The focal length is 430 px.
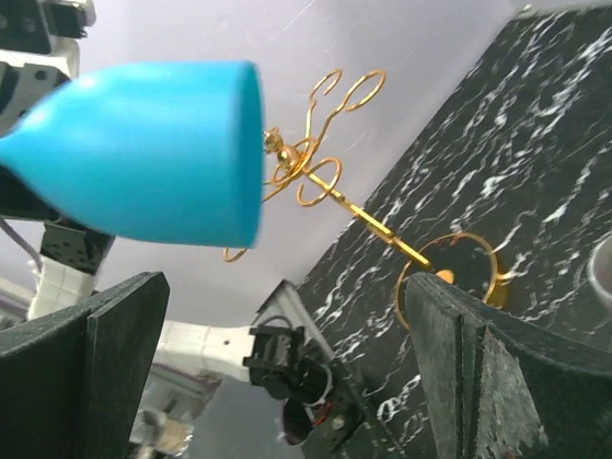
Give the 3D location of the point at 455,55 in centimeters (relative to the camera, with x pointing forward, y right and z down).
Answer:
(86.9, 30.4, -35.3)

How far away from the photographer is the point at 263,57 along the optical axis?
764mm

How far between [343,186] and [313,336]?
31.5 cm

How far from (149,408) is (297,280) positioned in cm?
40.1

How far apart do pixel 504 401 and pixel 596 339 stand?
42.6 cm

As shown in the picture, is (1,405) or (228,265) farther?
(228,265)

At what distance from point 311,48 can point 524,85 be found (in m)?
0.37

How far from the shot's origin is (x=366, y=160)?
2.922 feet

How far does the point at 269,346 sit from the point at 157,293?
18.39 inches

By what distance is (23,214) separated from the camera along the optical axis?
0.857 feet

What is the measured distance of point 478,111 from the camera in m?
0.76

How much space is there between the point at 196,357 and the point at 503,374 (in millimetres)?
562

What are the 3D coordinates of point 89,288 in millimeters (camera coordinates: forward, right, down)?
(456, -231, 63)

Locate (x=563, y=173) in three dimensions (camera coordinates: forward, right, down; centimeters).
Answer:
(55.5, 33.4, -7.2)

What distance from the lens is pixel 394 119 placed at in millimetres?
878

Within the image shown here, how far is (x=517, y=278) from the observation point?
0.52 meters

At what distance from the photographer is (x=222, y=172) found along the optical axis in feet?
0.50

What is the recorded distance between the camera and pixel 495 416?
82 millimetres

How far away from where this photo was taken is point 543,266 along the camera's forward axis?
50.3cm

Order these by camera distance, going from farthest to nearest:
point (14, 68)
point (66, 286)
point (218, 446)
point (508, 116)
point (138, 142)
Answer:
point (218, 446) > point (508, 116) > point (66, 286) > point (14, 68) > point (138, 142)

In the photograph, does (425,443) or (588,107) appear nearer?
(425,443)

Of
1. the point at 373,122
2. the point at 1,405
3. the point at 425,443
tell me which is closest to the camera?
the point at 1,405

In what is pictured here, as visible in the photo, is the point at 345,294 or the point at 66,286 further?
the point at 345,294
